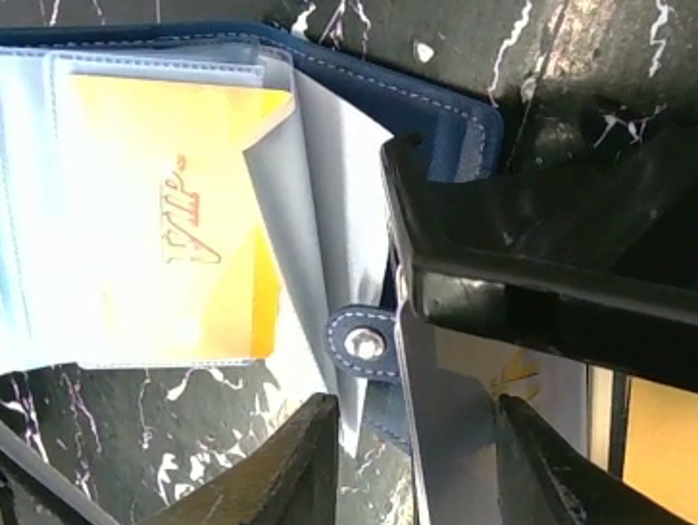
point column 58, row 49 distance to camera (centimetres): 17
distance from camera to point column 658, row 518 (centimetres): 8
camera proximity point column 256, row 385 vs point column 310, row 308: point column 310, row 308
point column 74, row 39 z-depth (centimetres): 18
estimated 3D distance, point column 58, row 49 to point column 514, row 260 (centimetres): 13
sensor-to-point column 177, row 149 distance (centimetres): 19
